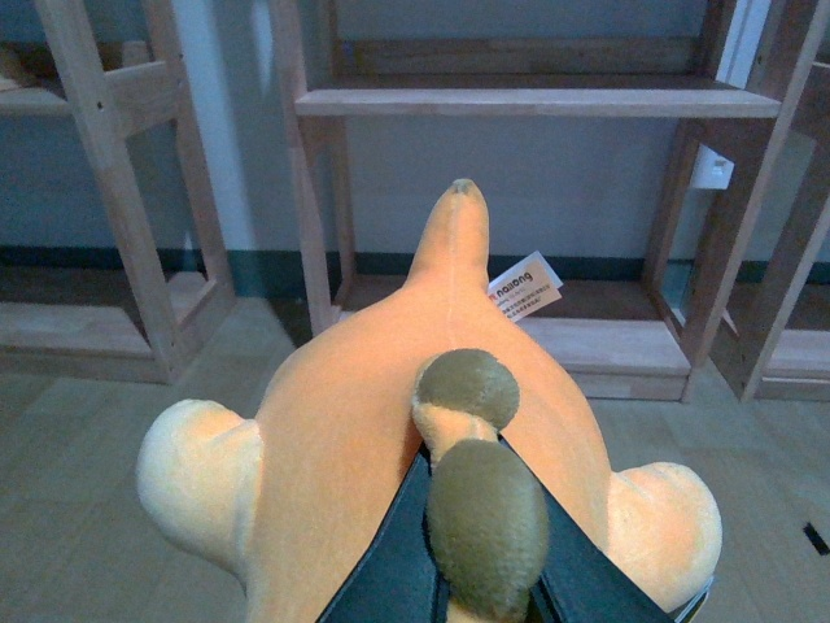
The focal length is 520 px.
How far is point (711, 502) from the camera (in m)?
0.157
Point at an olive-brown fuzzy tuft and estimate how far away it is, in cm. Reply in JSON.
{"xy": [485, 505], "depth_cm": 6.6}
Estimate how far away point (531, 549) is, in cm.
6.3
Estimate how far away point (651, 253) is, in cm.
111.7
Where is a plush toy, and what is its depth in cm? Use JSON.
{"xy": [419, 474], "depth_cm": 8.2}
